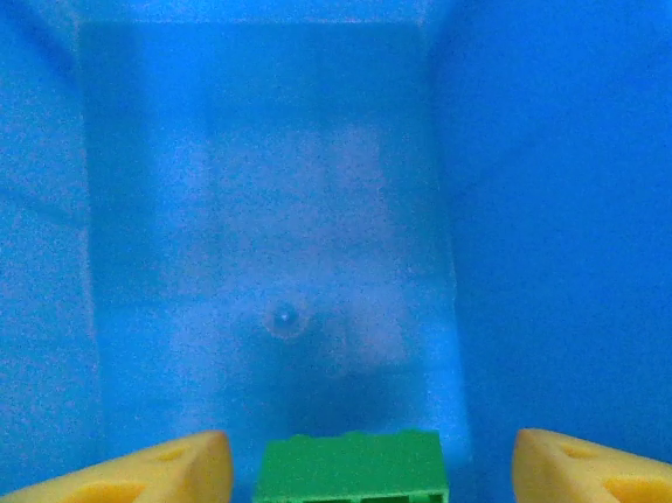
The correct sideways move for the gripper to line up with the blue bin at (320, 216) is to the left.
Along the image's vertical axis, the blue bin at (320, 216) is displaced from the green lego at (354, 496) in this direction: up.
the blue bin at (320, 216) is the destination; in depth from the camera, the green lego at (354, 496) goes farther
